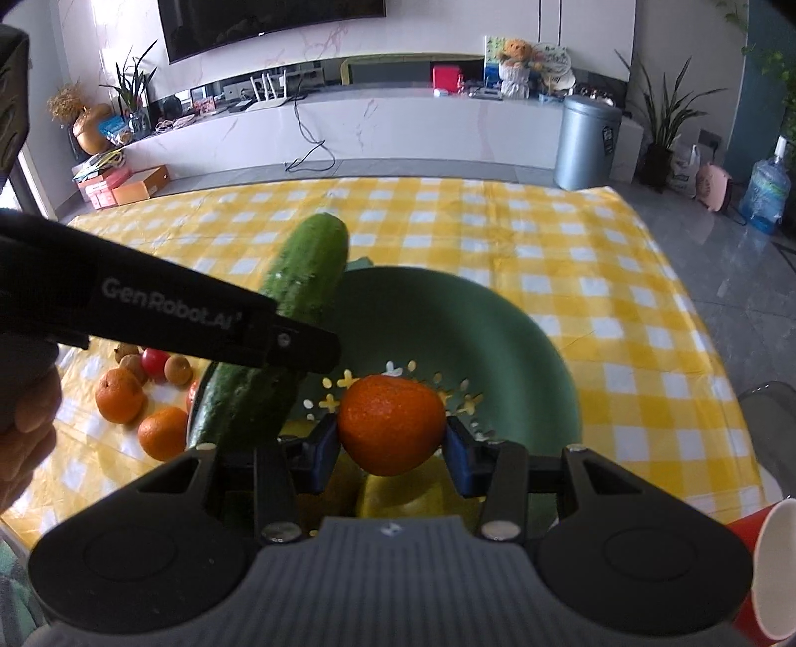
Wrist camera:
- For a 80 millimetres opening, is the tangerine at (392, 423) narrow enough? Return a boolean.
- true
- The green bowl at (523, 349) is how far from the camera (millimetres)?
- approx. 207 millimetres
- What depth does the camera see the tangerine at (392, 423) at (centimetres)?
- approx. 12.2 centimetres
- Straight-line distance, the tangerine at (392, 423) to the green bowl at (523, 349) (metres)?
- approx. 0.116 metres
